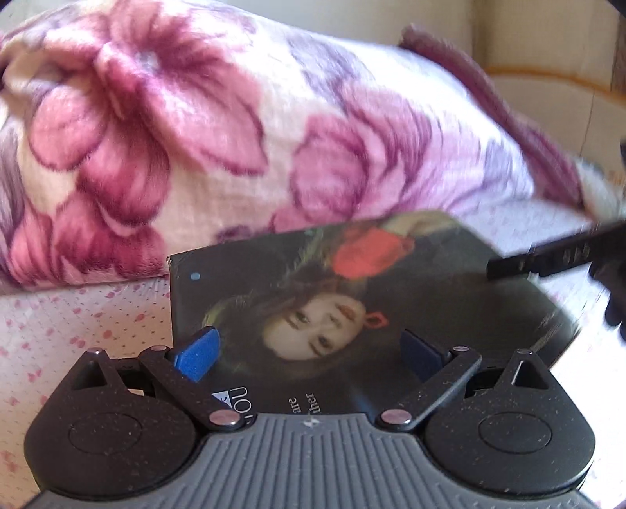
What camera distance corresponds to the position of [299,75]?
1.050 ft

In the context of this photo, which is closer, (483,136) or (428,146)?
(428,146)

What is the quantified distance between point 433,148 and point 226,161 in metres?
0.29

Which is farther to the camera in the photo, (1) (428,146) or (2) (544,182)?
(2) (544,182)

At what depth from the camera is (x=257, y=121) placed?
296 millimetres

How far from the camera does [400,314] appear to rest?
17.2cm

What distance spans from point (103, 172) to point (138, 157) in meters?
0.05

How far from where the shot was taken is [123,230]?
0.974ft

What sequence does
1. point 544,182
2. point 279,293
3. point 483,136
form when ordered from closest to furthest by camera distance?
point 279,293
point 483,136
point 544,182

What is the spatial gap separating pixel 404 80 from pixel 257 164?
0.970 ft

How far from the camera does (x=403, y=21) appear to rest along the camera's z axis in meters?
0.89

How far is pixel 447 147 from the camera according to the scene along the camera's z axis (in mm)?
394

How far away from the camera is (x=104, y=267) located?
0.30 meters

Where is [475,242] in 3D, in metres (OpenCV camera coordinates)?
(0.148, -0.016, 0.231)

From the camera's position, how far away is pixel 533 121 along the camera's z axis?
862 millimetres

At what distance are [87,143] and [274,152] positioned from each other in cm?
23.0

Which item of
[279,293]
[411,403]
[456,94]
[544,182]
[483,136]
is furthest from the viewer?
[544,182]

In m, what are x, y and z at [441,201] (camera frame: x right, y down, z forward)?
(0.214, -0.096, 0.440)

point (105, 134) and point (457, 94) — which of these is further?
point (457, 94)

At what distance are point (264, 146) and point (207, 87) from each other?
10.3 cm

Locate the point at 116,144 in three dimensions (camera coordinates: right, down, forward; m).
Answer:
(-0.225, -0.134, 0.265)

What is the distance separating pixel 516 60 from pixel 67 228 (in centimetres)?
171.5

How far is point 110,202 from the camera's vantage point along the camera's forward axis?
279 mm
